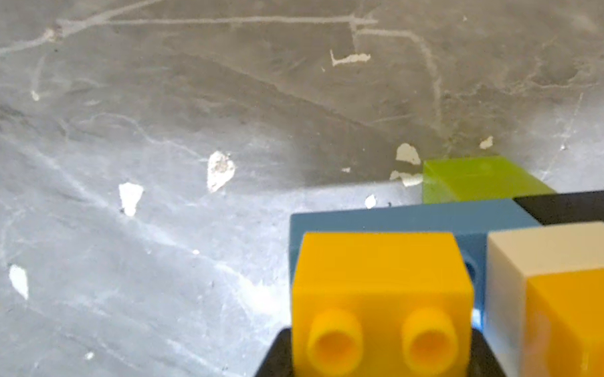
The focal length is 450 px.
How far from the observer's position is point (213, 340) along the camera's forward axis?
180 mm

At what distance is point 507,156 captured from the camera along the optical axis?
0.161 metres

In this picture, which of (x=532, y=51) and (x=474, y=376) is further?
(x=532, y=51)

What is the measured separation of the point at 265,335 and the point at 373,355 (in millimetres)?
100

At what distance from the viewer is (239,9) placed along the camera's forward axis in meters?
0.143

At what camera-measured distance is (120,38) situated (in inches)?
5.75

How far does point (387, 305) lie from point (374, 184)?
84 millimetres

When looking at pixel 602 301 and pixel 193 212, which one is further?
pixel 193 212

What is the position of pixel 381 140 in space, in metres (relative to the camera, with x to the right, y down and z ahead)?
(0.029, -0.017, 0.158)

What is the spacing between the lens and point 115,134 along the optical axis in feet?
0.511

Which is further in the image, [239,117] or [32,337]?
[32,337]

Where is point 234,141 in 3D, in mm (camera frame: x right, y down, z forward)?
(-22, -16, 157)

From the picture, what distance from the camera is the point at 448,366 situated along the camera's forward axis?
81 mm

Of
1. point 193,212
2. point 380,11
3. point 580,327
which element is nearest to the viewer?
point 580,327

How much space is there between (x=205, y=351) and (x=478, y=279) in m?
0.111

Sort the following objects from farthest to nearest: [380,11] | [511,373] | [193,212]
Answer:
[193,212], [380,11], [511,373]

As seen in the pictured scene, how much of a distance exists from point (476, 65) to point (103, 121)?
0.418 ft

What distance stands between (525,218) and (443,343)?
0.044 m

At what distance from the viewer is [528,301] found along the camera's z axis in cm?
8.6

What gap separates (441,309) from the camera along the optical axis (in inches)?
3.21

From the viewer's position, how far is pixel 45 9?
143mm

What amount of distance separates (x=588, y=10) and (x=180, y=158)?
155mm

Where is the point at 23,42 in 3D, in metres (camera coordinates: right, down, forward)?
(-0.084, -0.043, 0.146)
